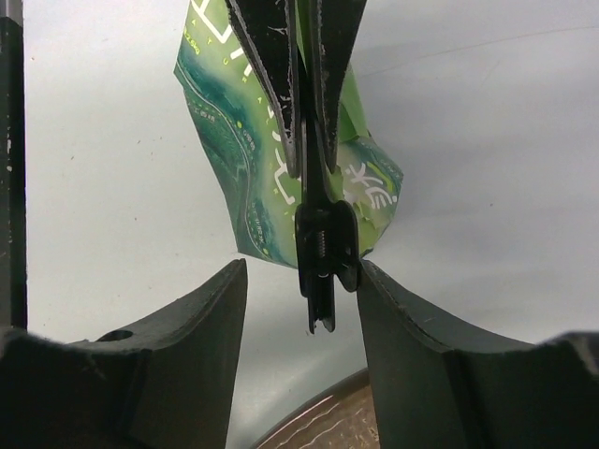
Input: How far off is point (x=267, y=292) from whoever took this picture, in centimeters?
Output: 34.9
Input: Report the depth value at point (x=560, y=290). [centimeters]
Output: 32.2
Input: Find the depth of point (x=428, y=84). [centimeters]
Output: 35.4
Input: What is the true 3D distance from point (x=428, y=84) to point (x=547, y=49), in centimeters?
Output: 11.6
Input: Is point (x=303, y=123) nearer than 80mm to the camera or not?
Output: No.
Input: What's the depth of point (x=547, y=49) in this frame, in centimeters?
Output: 34.6
